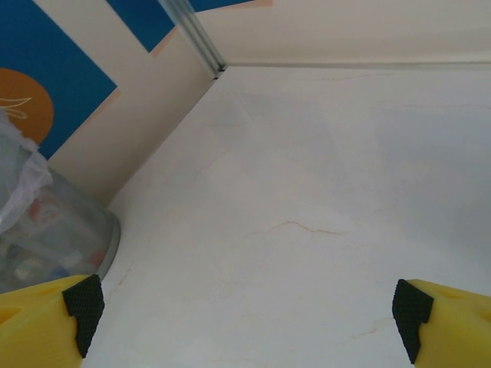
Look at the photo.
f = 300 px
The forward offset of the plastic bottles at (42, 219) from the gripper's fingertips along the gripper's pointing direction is 29.2 centimetres.
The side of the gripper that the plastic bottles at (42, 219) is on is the left.
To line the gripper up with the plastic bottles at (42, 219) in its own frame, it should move 29.7 centimetres to the left and 16.9 centimetres down.
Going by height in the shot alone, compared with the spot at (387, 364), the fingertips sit higher.
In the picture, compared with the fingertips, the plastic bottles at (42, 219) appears higher.
